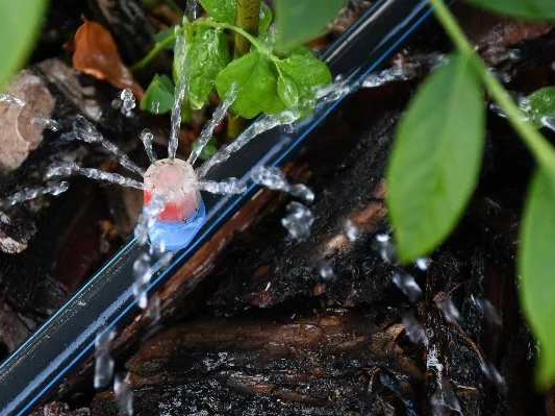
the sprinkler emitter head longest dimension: 1.1 in
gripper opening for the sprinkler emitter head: 0.7 in
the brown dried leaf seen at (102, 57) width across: 0.6 in
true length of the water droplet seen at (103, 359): 0.7 in
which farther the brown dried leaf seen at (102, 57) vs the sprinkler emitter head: the brown dried leaf
